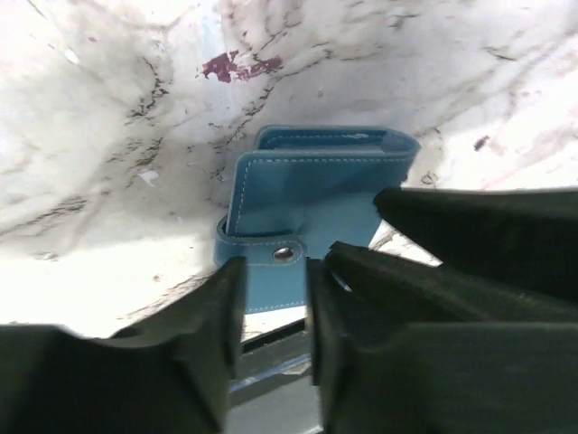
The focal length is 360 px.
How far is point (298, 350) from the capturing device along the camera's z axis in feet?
1.099

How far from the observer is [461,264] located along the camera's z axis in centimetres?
13.7

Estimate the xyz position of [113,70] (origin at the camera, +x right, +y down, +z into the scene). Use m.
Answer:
(-0.049, -0.042, 0.097)

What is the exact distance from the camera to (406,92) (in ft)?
0.477

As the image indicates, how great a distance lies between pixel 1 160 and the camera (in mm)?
103

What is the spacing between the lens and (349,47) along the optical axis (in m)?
0.120

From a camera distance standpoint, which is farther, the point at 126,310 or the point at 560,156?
the point at 560,156

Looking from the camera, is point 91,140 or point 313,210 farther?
point 313,210

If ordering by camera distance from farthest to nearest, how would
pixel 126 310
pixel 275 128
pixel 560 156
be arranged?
pixel 560 156, pixel 126 310, pixel 275 128

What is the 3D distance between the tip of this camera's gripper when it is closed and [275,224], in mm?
18

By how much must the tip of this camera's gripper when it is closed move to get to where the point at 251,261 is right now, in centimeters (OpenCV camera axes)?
(-1.1, -0.1, 0.9)

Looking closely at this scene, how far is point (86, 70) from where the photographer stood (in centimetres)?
9.4

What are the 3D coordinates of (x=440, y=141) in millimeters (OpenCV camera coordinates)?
(75, -40, 178)

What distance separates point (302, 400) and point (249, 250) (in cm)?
37.1

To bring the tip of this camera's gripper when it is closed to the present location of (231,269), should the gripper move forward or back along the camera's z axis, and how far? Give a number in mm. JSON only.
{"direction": "back", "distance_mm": 26}

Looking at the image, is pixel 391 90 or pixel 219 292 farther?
pixel 391 90

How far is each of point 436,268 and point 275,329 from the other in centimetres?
19.7

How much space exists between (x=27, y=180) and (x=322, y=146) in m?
0.103

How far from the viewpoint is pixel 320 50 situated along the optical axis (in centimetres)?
11.6

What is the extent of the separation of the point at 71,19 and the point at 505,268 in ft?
0.495

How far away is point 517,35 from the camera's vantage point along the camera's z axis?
0.478ft

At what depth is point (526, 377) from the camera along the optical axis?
3.0cm

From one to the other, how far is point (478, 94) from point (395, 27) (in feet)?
0.220

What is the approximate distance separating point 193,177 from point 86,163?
3.6 centimetres

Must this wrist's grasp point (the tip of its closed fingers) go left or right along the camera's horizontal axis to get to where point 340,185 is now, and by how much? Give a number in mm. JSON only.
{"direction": "right", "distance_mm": 26}

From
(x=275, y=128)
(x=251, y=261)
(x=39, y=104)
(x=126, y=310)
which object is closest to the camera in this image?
(x=39, y=104)

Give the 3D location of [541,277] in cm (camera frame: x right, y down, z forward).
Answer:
(8.4, 1.9, 11.7)
